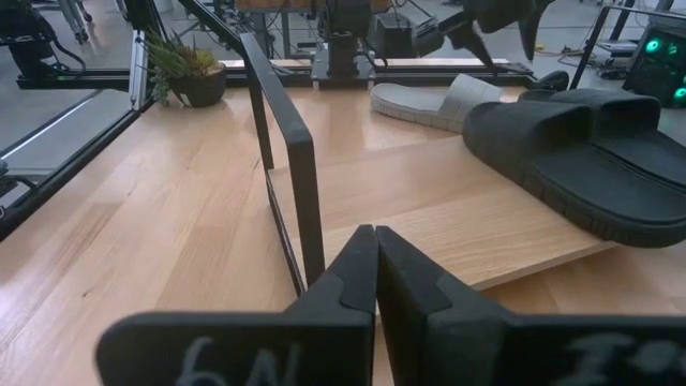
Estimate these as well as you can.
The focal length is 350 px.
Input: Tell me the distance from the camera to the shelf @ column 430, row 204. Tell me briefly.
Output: Depth: 31.5 centimetres.
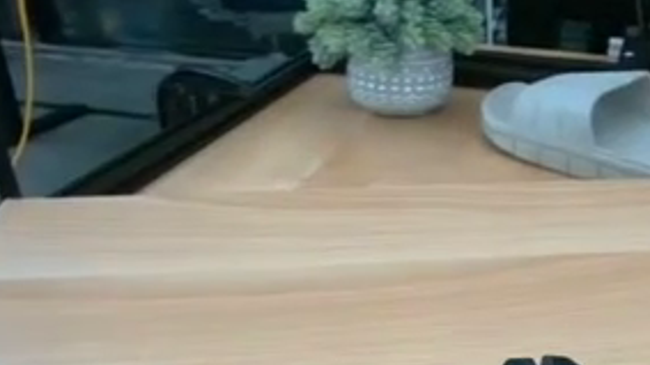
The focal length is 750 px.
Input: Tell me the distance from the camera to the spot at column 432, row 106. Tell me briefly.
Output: Depth: 66.6 centimetres.
